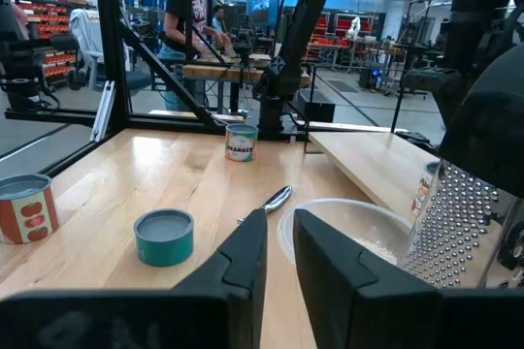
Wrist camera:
The distance separating the small orange-lettered can at (17,195) from the fingertips is 35 cm.
